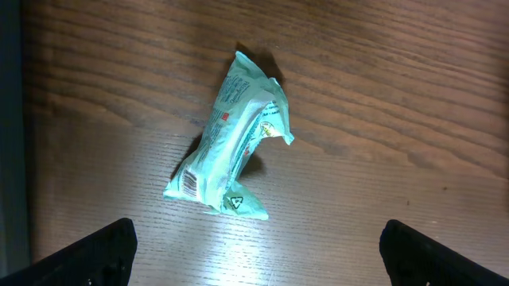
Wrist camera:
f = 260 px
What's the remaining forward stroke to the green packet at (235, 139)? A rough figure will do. 8 cm
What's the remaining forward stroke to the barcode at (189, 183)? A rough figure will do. 8 cm
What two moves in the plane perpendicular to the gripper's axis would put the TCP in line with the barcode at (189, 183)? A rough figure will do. left 5 cm / down 3 cm
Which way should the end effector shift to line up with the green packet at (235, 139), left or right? left
